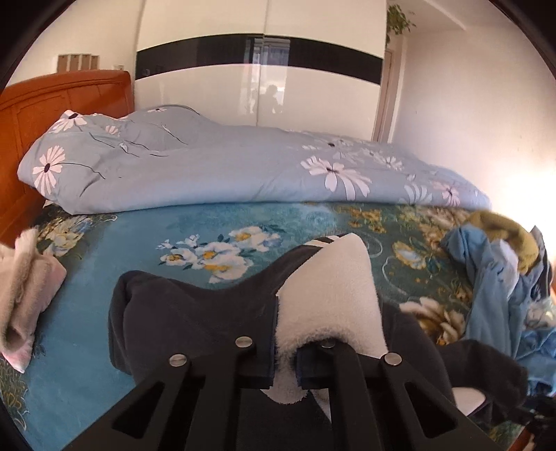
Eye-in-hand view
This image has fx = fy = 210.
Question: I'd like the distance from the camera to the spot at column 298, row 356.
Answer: 3.1 inches

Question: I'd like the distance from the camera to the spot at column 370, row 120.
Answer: 59.3 inches

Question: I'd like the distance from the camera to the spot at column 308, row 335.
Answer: 3.3 inches

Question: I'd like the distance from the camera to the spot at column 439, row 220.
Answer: 20.6 inches

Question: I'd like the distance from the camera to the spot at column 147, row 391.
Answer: 1.9 inches

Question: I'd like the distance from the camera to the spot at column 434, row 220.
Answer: 20.4 inches

